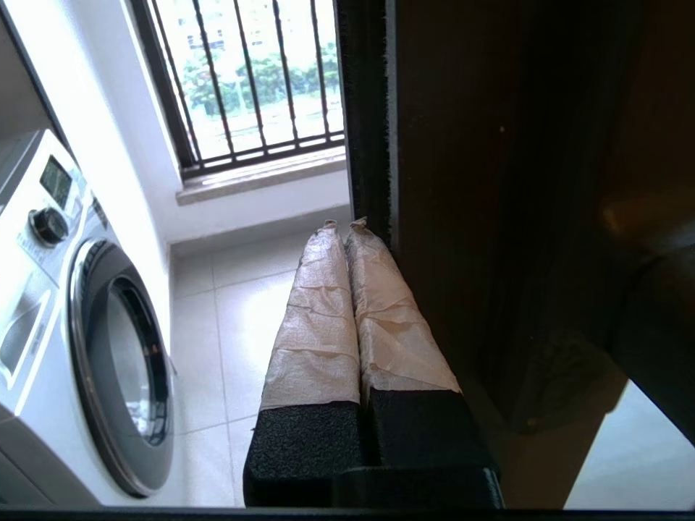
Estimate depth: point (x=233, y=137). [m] I'd say 1.888m.
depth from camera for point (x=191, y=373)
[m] 1.467m, roughly.
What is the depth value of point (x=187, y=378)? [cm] 144.8cm from the camera.
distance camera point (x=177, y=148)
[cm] Roughly 184.0cm.
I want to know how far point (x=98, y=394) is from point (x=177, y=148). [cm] About 137.1cm apart.
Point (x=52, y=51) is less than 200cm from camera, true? Yes
